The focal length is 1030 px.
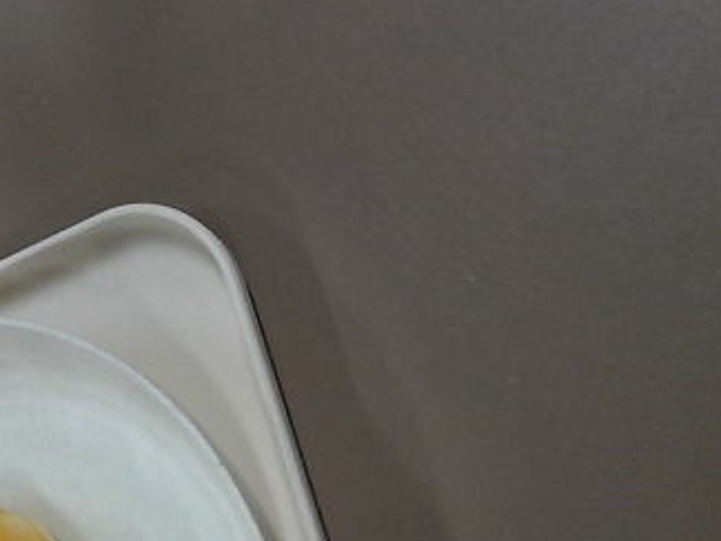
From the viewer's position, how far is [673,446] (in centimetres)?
25.0

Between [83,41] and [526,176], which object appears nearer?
[526,176]

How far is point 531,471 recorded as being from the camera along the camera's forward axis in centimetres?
26.1

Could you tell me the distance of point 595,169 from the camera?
261 millimetres

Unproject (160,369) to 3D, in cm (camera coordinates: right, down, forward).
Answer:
(-5.8, 2.9, 29.7)

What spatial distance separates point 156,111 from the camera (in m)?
0.308

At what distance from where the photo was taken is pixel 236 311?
28.6 centimetres

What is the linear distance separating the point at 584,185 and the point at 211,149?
0.356 feet

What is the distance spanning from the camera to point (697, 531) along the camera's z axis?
247 mm

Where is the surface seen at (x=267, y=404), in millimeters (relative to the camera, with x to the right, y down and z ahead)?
(-26, 37, 281)

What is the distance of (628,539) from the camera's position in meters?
0.252

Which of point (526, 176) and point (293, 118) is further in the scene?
point (293, 118)

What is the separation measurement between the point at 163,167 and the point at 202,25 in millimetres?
44

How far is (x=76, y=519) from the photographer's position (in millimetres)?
301

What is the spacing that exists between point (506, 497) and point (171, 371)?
0.101 m

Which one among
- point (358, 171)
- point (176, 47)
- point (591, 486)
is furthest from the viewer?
point (176, 47)

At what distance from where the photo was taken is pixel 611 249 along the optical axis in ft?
0.848

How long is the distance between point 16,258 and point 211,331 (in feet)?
0.223

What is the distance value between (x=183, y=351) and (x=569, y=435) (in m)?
0.110

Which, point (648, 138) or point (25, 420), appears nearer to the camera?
point (648, 138)

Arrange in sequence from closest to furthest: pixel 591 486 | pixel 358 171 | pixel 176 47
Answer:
pixel 591 486, pixel 358 171, pixel 176 47

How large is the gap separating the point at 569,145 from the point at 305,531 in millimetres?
123

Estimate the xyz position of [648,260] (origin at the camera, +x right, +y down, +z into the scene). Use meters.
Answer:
(0.071, -0.003, 0.255)
